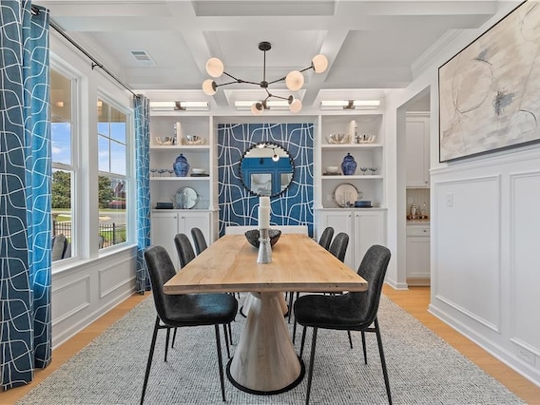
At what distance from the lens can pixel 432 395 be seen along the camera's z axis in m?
1.84

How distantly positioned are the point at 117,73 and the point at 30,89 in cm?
166

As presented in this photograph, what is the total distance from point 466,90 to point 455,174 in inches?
28.1

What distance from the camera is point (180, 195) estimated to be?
16.1 feet

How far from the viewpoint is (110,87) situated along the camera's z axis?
11.1 ft

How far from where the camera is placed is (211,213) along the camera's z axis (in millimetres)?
4501

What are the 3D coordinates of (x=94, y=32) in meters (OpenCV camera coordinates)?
(-1.61, -1.55, 2.83)

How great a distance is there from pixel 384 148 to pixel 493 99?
2323 millimetres

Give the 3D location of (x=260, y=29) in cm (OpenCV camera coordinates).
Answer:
(-8, -136, 246)

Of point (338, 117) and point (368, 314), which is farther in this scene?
point (338, 117)

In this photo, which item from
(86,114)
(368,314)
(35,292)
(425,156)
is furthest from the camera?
(425,156)

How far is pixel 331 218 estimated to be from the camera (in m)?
4.53

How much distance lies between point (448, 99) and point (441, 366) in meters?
2.22

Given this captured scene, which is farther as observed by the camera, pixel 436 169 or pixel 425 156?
pixel 425 156

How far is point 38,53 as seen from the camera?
84.0 inches

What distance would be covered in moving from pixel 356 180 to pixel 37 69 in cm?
419

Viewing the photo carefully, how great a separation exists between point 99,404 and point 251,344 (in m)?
0.90

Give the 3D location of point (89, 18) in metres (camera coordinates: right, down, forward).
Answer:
(-1.36, -1.38, 2.33)

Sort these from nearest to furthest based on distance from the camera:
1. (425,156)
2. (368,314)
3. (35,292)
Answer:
1. (368,314)
2. (35,292)
3. (425,156)

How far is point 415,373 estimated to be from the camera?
2067 mm

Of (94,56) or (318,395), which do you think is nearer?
(318,395)

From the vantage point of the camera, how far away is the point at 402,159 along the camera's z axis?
13.8ft

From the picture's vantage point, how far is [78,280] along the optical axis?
2.75 m
